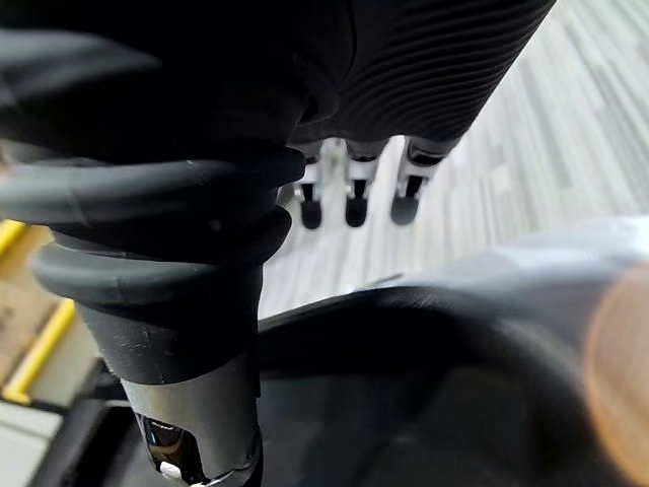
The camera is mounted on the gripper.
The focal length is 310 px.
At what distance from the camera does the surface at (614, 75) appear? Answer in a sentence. Seen from the camera, the surface at (614, 75) lies at a depth of 65.6 cm.
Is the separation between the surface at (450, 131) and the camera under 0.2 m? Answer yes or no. yes
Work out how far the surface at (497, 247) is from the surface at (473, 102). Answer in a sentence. distance from the surface at (497, 247) to the surface at (473, 102) is roughly 68.3 cm
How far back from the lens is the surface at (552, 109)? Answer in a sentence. The distance between the lens and the surface at (552, 109) is 73.3 cm.
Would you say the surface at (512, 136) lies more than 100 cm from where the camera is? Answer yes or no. no
